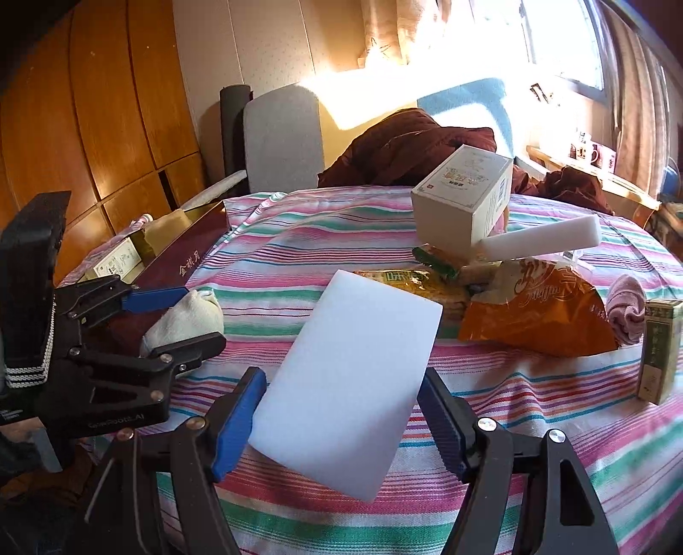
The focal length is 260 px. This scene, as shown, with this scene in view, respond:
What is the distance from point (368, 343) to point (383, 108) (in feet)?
3.238

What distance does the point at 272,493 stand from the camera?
103 mm

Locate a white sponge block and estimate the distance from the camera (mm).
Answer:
(350,384), 103 mm

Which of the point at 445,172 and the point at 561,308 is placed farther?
the point at 445,172

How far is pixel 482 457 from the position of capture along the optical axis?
59 millimetres

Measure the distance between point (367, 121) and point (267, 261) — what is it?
836mm

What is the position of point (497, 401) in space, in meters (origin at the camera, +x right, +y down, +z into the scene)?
(0.088, 0.057, 0.120)

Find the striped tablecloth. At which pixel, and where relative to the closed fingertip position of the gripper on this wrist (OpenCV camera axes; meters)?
[512, 410], offset (0.095, 0.025, -0.015)

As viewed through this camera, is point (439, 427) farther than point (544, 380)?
No

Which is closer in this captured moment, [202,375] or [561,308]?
[561,308]

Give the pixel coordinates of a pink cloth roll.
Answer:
[626,308]

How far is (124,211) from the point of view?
0.852 metres

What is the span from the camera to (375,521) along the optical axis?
86 millimetres

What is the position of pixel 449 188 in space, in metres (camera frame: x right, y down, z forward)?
(0.078, -0.079, 0.164)

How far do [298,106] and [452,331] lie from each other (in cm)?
107.3

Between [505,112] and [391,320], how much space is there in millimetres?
1056

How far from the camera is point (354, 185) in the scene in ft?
1.607

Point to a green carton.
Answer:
[660, 354]

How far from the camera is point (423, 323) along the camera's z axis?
11.7cm

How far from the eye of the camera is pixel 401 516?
0.086 m

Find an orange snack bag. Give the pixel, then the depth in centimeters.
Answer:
[538,316], 12.7 centimeters

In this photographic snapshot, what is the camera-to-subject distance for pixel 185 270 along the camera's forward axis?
0.887ft
